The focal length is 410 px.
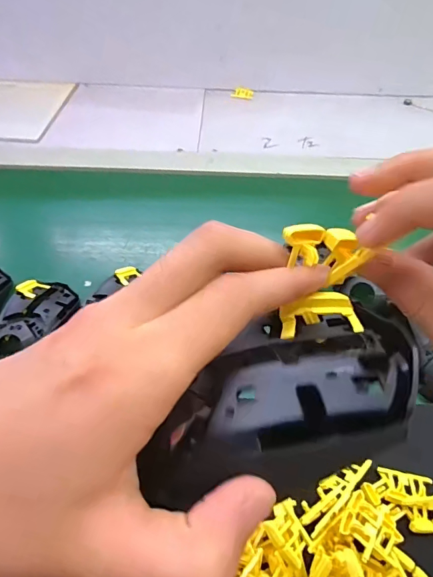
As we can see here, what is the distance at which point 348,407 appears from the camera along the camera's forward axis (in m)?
0.118

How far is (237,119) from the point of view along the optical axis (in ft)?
2.465

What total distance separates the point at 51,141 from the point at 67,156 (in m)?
0.046

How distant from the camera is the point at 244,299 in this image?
13.4cm

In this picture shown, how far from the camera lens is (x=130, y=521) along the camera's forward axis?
11.2 cm

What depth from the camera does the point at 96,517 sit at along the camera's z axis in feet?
0.371

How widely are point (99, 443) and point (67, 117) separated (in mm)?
794

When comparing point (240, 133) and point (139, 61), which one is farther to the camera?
point (139, 61)

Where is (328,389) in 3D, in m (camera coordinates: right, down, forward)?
(0.034, 0.030, 0.123)

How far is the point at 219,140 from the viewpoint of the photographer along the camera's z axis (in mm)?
703

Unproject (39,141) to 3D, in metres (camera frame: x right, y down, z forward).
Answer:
(-0.311, -0.259, 0.721)

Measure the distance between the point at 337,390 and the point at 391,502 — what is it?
268 millimetres

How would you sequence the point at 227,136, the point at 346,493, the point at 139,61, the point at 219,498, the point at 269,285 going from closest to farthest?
the point at 219,498
the point at 269,285
the point at 346,493
the point at 227,136
the point at 139,61

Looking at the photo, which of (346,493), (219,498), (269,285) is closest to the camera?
(219,498)

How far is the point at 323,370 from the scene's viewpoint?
128mm

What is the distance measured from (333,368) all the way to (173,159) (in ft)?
1.966

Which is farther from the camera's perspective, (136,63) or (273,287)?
(136,63)

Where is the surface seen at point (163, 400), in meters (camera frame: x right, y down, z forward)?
(-0.015, 0.033, 0.121)

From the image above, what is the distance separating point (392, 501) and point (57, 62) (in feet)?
3.077

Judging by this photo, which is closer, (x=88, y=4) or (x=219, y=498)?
(x=219, y=498)

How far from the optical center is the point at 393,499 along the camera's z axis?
1.073 feet

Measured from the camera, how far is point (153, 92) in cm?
83.8
